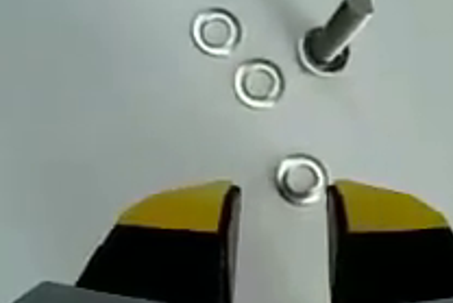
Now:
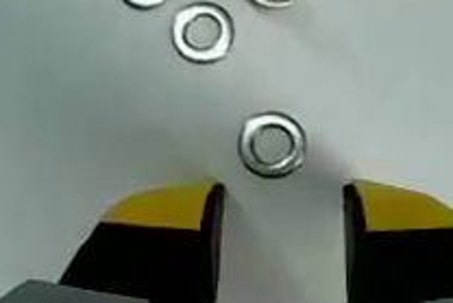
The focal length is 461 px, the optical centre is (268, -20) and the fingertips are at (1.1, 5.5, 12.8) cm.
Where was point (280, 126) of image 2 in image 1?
[310, 168]
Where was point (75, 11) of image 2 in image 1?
[148, 46]
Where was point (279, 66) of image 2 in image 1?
[318, 121]
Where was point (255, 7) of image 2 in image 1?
[306, 72]
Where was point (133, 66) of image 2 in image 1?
[193, 101]
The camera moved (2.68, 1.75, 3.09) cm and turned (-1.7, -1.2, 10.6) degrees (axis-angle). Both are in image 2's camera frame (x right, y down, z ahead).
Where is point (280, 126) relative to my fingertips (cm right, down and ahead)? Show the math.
Match in image 1: (310, 168)
Lens distortion: large, but it has little effect on this depth
Without the rotation = (310, 168) rotated by (1.7, 1.2, -10.6) degrees = (352, 141)
Disparity in x = 352 - 280 = 72 px
Pixels from centre = 352 - 268 = 84 px
Depth = (focal length * move right - pixels from centre * move ahead) / disparity = (461 * 2.68 - 84 * 3.09) / 72 = (1235.48 - 259.56) / 72 = 975.92 / 72 = 13.6 cm
Right of the camera ~ 0.4 cm
Down from the camera ~ 4.5 cm
From the fingertips = (right, down, depth) - fingertips = (0.4, 4.5, 13.6) - (1.1, 5.5, 12.8) = (-0.7, -1.0, 0.8) cm
If I closed now, would that point be between the fingertips? maybe
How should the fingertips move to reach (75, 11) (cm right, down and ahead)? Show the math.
Match in image 1: (148, 46)
Lens distortion: too large to triangulate
Depth by eye ~ 14.2 cm
Right of the camera ~ -6.4 cm
Down from the camera ~ 1.0 cm
From the fingertips = (right, down, depth) - fingertips = (-6.4, 1.0, 14.2) - (1.1, 5.5, 12.8) = (-7.5, -4.5, 1.4) cm
If I closed now, would that point be between the fingertips? no
